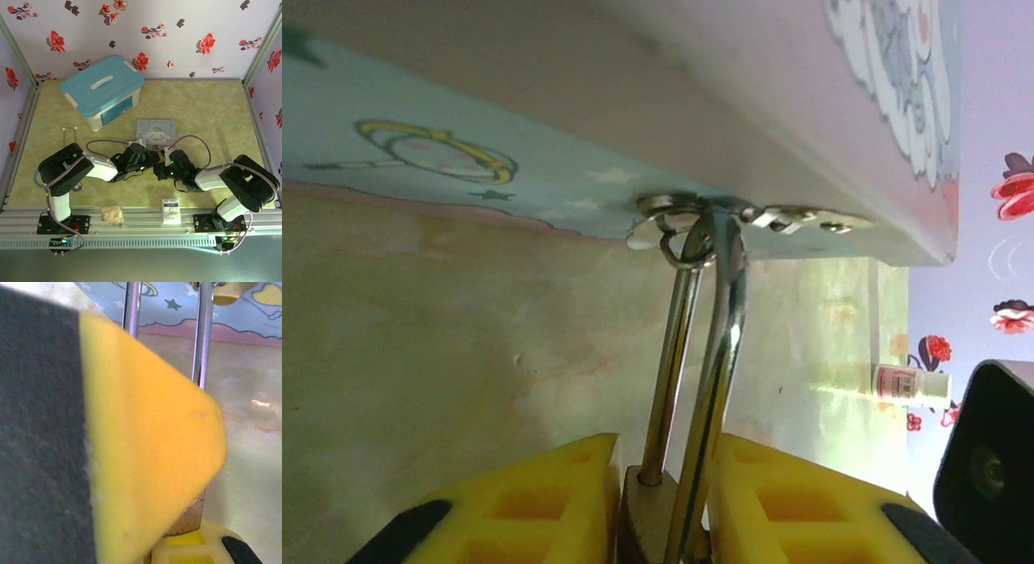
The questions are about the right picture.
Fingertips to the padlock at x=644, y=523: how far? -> 20 millimeters
